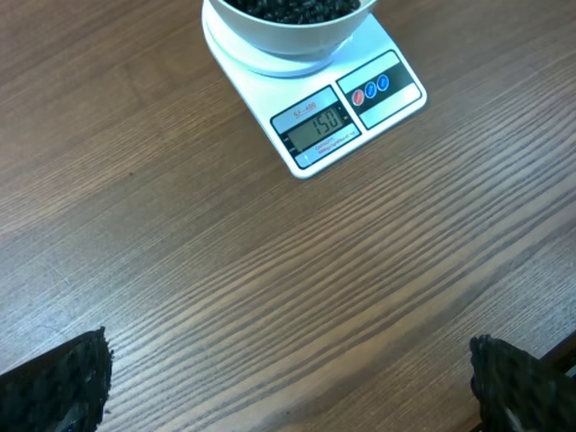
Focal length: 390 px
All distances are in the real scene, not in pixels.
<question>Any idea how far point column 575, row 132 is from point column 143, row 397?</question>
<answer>47.0 cm</answer>
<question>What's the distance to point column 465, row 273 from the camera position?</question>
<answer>34.7 cm</answer>
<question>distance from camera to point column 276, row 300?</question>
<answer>33.8 cm</answer>
